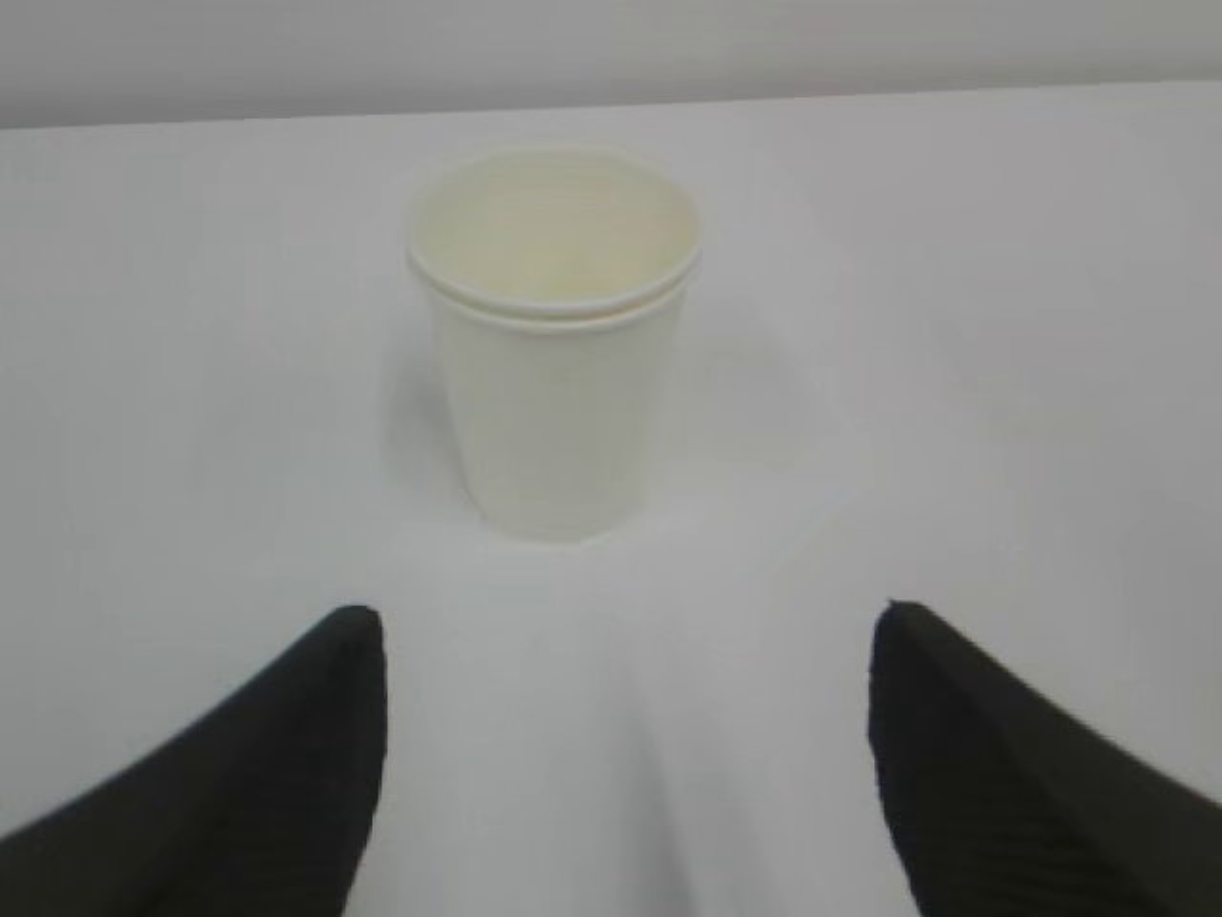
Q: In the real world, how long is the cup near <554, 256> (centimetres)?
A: 10.6 centimetres
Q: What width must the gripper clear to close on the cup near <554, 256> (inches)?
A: 2.2 inches
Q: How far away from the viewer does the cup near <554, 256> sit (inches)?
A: 10.4 inches
